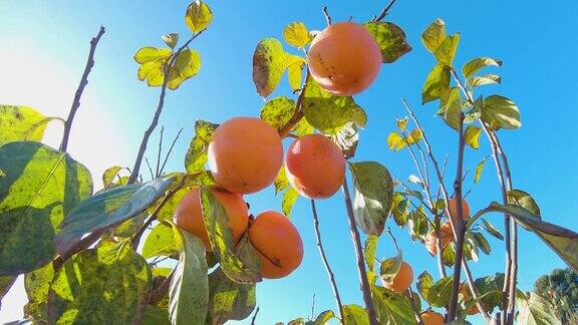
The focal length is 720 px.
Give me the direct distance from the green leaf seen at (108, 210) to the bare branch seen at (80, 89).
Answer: 26.2cm.
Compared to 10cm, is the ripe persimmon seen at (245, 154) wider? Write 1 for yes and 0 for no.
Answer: 0
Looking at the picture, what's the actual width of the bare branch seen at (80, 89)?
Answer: 0.7cm.
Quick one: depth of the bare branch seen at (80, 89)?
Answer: 76.5cm.
